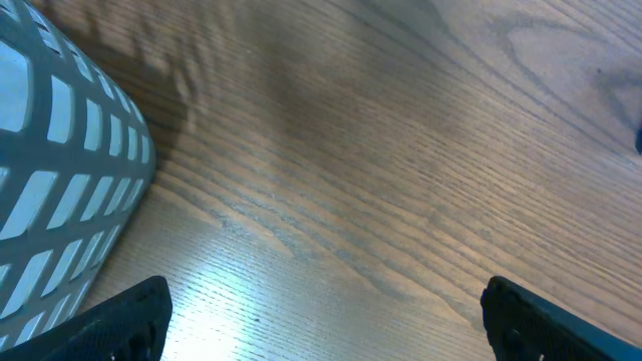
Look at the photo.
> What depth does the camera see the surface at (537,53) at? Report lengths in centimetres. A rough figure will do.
Approximately 29 centimetres.
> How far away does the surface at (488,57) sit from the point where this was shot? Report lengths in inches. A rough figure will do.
Approximately 11 inches.
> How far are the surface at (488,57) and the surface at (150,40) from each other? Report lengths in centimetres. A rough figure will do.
Approximately 28 centimetres.
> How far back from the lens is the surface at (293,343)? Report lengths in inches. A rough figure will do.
Approximately 10 inches.
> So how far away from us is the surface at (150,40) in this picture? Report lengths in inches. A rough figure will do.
Approximately 10 inches.
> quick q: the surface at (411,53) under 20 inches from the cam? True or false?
True.
